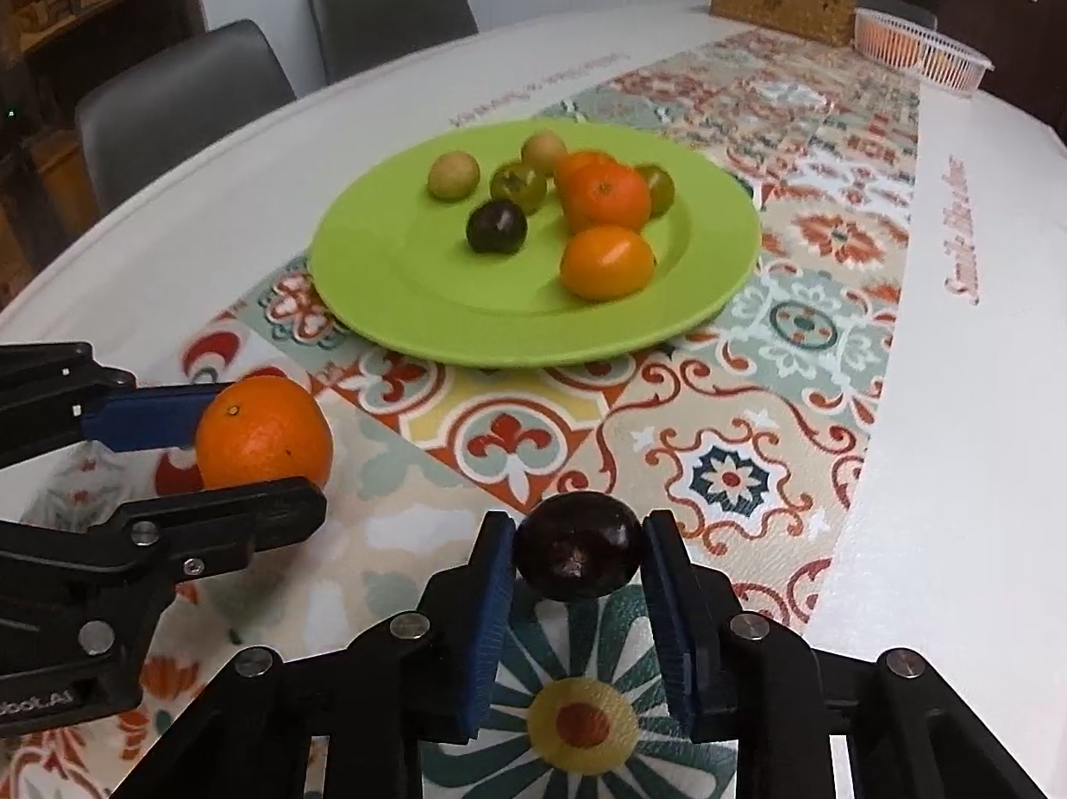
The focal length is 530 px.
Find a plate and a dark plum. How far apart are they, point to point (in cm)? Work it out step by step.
Plate: at (416, 298), depth ≈ 21.3 cm
Dark plum: at (577, 546), depth ≈ 11.4 cm
Gap across the image ≈ 9.8 cm
Depth gap = 21.3 - 11.4 = 9.9 cm
Total distance = sqrt(gap across the image^2 + depth gap^2) = sqrt(9.8^2 + 9.9^2) = 13.9 cm
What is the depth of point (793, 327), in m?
0.22
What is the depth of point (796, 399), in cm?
19.3
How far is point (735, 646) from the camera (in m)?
0.08
